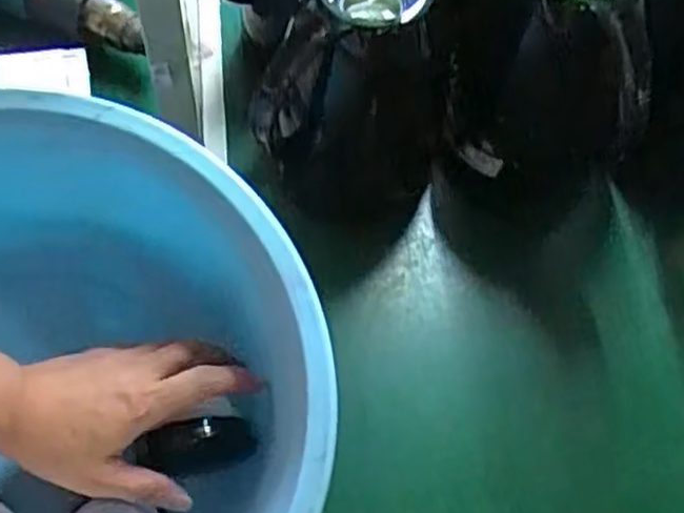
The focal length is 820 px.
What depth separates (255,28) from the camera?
28.27 inches

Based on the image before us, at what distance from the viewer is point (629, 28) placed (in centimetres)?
58.3

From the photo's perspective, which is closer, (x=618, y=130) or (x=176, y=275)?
(x=176, y=275)

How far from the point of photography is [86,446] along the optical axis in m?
0.453

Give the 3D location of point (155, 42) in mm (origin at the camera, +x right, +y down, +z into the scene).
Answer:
(-132, -150, 571)

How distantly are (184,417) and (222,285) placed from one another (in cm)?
10.8

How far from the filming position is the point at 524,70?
2.055 ft

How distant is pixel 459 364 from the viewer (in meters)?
0.648

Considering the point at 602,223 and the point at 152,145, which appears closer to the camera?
the point at 152,145

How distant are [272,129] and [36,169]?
0.191m

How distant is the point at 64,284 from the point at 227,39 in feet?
0.923

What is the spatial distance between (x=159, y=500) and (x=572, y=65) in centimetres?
41.5

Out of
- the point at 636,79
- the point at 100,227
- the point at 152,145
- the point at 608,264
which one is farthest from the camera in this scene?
the point at 608,264

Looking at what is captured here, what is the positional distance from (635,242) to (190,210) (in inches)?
14.54

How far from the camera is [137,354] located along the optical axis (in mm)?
504

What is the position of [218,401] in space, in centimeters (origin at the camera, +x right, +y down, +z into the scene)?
(-7.7, 9.0, 49.8)

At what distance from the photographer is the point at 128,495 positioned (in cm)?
48.0

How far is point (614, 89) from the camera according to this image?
62.3 cm

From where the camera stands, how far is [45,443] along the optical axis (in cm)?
44.8

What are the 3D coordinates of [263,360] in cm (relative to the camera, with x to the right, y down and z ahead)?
(-5.7, 7.5, 58.6)

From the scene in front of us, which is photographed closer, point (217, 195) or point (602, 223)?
point (217, 195)

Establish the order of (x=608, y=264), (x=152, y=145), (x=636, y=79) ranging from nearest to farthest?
(x=152, y=145) < (x=636, y=79) < (x=608, y=264)
